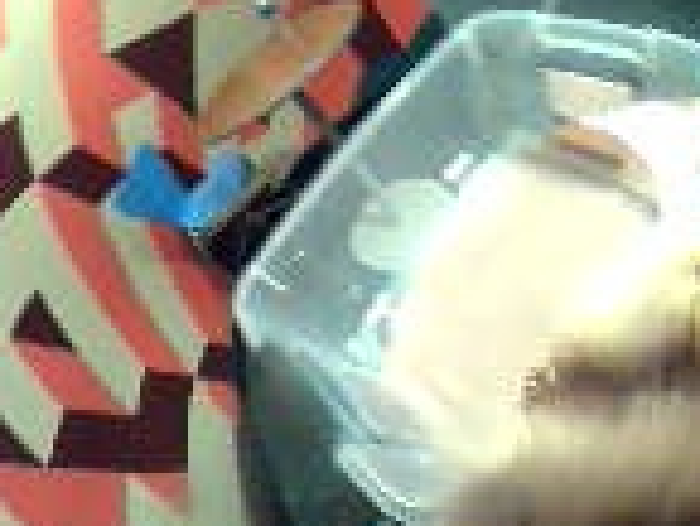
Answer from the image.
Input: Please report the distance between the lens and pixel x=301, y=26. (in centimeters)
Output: 139 cm or so.
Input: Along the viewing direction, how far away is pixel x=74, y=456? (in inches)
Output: That's 39 in.
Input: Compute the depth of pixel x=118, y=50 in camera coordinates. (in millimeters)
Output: It's about 1741 mm away.
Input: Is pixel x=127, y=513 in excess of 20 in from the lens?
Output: Yes.
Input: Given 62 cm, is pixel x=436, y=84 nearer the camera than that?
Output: Yes.
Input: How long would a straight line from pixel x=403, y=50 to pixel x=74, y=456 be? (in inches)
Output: The distance is about 116 in.
